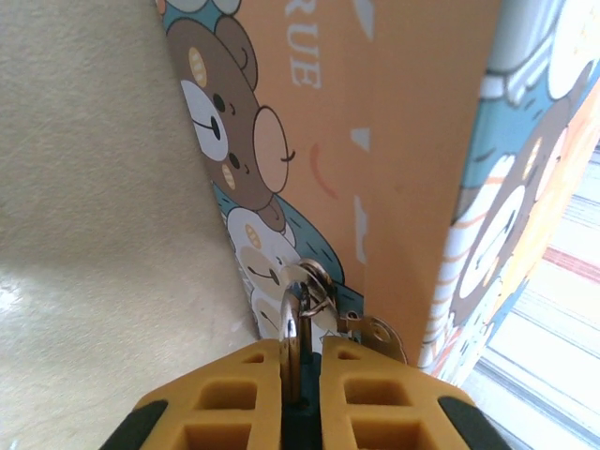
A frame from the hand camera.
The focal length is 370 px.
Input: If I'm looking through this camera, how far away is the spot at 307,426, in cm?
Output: It's roughly 6.8 centimetres from the lens.
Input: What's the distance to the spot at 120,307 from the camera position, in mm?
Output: It's about 108 millimetres away.
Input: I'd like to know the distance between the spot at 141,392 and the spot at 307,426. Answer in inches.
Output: Looks like 3.4 inches.
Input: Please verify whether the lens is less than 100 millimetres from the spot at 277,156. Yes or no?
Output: Yes.
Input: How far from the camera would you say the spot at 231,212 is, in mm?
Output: Around 105 millimetres.
